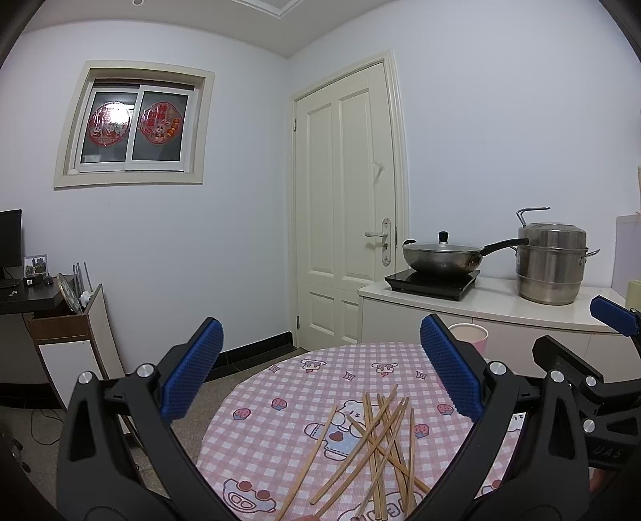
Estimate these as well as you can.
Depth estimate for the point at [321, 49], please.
About 1.50 m.

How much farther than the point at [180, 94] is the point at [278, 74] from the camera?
The gap is 0.43 m.

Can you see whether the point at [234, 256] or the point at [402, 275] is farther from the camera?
The point at [234, 256] is the farther one.

